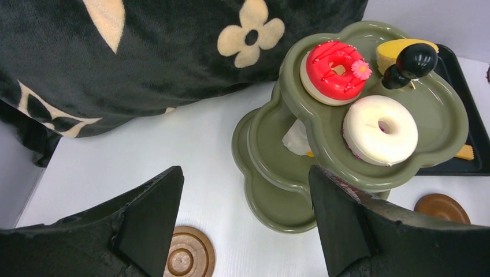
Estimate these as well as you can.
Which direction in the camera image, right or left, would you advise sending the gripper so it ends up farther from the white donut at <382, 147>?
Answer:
left
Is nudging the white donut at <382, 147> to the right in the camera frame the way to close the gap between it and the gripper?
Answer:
no
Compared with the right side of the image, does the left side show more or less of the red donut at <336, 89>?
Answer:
less
